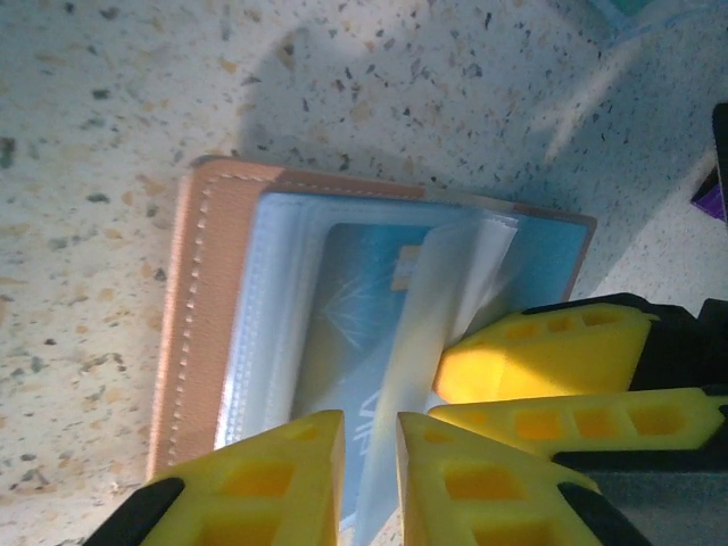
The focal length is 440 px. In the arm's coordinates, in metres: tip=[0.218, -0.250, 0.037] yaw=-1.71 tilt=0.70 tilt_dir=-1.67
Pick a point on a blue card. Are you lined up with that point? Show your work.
Blue card: pixel (341, 324)
Going straight down, the gripper lands at: (319, 389)
Error right in the image ≈ 0.007 m
Error up in the image ≈ 0.015 m
Image right, in the arm's axes = (cos(yaw), sin(yaw)) = (cos(-1.71), sin(-1.71)) = (-0.139, -0.990)
Image up, in the arm's axes = (-sin(yaw), cos(yaw)) = (0.990, -0.139)
Move = error right * image right + error up * image up = 0.007 * (-0.139, -0.990) + 0.015 * (0.990, -0.139) = (0.014, -0.009) m
Goal = tip + move = (0.218, -0.250) + (0.014, -0.009) = (0.232, -0.259) m
Length of the move = sqrt(0.014^2 + (-0.009)^2) = 0.017 m
Lined up (within 0.02 m)? 0.017 < 0.02, so yes
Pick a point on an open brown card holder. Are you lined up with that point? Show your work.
Open brown card holder: pixel (196, 296)
Going straight down, the gripper lands at: (319, 389)
Error right in the image ≈ -0.023 m
Error up in the image ≈ 0.031 m
Image right, in the arm's axes = (cos(yaw), sin(yaw)) = (cos(-1.71), sin(-1.71)) = (-0.139, -0.990)
Image up, in the arm's axes = (-sin(yaw), cos(yaw)) = (0.990, -0.139)
Move = error right * image right + error up * image up = -0.023 * (-0.139, -0.990) + 0.031 * (0.990, -0.139) = (0.034, 0.018) m
Goal = tip + move = (0.218, -0.250) + (0.034, 0.018) = (0.252, -0.232) m
Length of the move = sqrt(0.034^2 + 0.018^2) = 0.038 m
Lined up (within 0.02 m)? 0.038 >= 0.02, so no
